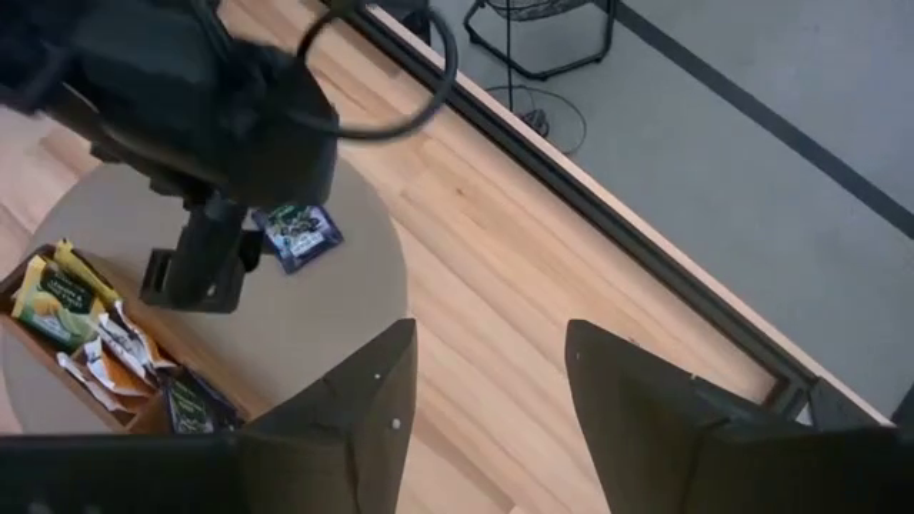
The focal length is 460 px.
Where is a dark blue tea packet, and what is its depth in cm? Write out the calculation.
Position in the image: (300, 227)
Edges: (271, 243), (324, 210)
Span in the image = sqrt((324 - 271)^2 + (243 - 210)^2) = 62 px
True span: about 6.1 cm
Depth = focal length * true span / span in the image = 460 * 6.1 / 62 = 45.3 cm
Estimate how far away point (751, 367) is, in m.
0.434
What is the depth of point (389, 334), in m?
0.094
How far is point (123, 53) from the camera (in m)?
0.161
